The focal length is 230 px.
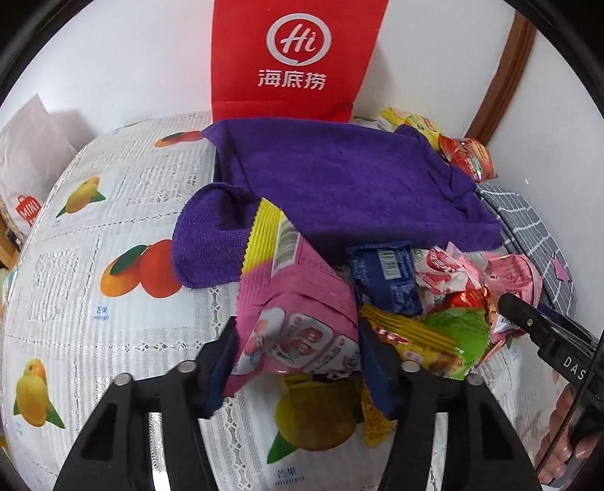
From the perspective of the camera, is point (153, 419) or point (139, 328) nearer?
point (153, 419)

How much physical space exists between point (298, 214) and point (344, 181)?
0.08 metres

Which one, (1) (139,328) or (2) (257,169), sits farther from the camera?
(2) (257,169)

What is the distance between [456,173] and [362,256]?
24.8cm

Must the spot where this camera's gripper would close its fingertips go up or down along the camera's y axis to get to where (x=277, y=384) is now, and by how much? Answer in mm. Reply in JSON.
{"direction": "down", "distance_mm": 39}

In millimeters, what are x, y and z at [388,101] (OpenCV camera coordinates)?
(204, -367, 402)

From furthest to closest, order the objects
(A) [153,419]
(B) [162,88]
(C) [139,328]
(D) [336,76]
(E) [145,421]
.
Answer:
(B) [162,88] > (D) [336,76] > (C) [139,328] > (A) [153,419] > (E) [145,421]

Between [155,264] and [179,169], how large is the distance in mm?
135

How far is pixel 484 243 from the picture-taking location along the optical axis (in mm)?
224

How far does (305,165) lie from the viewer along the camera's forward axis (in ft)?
0.84

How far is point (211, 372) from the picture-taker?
0.236ft

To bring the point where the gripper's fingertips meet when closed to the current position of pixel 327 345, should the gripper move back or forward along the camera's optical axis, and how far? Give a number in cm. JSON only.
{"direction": "back", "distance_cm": 3.7}

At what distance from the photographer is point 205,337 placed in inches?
5.36

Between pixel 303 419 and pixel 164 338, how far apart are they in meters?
0.10

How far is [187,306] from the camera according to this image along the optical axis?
0.476ft

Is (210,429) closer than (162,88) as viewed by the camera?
Yes

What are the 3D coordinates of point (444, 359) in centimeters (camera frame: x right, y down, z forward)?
(8.4, 5.6, 10.6)

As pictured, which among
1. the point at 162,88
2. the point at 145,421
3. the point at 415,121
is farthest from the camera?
the point at 415,121

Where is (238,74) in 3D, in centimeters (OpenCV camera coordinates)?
(-8.0, -25.3, 22.8)

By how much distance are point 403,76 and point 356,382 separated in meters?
0.57

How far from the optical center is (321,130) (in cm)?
28.2

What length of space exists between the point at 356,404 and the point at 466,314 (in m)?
0.09

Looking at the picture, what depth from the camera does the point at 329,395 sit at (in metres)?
0.13

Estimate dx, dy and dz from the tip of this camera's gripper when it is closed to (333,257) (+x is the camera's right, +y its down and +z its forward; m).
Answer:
(0.026, -0.039, 0.040)

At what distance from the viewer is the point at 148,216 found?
0.606 ft

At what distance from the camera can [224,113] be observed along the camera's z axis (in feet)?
0.91

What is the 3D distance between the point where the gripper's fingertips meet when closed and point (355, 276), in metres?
0.05
